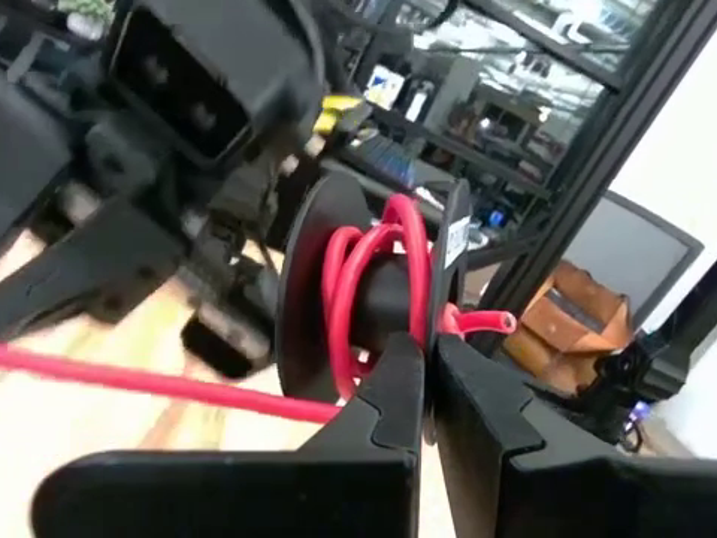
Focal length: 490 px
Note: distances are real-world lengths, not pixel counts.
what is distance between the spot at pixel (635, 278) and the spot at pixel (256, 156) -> 1519 mm
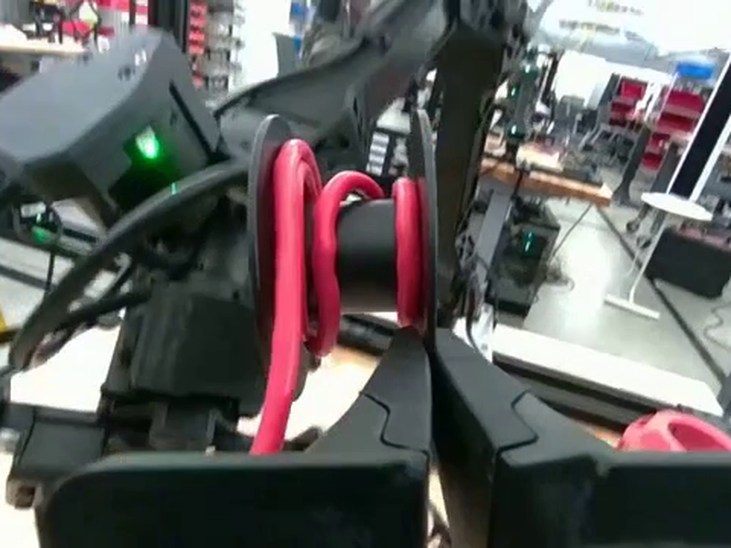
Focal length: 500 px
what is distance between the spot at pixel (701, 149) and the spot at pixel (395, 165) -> 1862 mm
